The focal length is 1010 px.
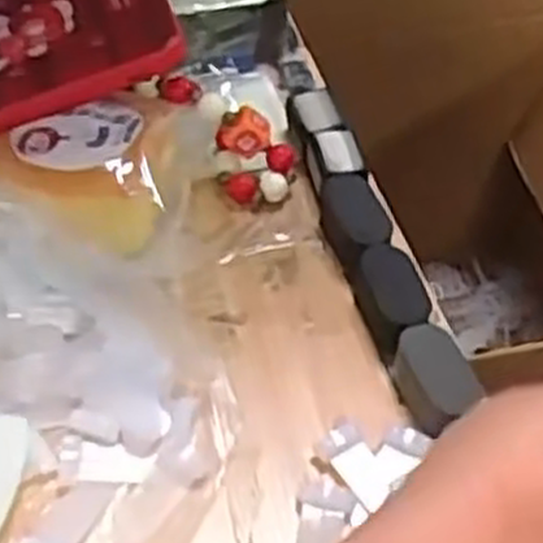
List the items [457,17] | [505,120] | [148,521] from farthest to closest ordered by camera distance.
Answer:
[505,120] → [457,17] → [148,521]

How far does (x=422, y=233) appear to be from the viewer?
117.4 cm

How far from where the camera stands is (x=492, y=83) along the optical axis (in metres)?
1.04

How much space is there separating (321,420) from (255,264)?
72mm

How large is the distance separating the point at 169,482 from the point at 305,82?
0.21 meters

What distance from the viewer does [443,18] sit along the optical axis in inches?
37.66

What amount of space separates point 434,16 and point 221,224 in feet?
2.05

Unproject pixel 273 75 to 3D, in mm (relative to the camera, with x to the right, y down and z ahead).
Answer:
(1, -89, 460)

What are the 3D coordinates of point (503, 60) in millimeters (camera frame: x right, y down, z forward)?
(231, -210, 1017)

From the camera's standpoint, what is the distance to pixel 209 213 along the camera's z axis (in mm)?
402

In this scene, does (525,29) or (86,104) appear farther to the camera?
(525,29)

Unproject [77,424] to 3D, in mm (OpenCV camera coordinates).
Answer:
(-65, 51, 334)

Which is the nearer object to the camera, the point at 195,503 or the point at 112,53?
the point at 195,503

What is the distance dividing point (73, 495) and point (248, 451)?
0.06 metres

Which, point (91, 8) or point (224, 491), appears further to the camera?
point (91, 8)

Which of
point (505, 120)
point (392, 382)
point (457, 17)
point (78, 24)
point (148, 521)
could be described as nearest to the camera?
point (148, 521)

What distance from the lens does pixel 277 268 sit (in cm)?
38.8

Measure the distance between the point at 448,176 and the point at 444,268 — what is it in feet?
0.45

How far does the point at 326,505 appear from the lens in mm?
321

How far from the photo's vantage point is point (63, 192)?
14.11 inches

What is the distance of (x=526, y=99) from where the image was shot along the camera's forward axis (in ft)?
3.54

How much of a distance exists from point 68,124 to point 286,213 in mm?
93

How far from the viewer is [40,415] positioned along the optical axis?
337 mm
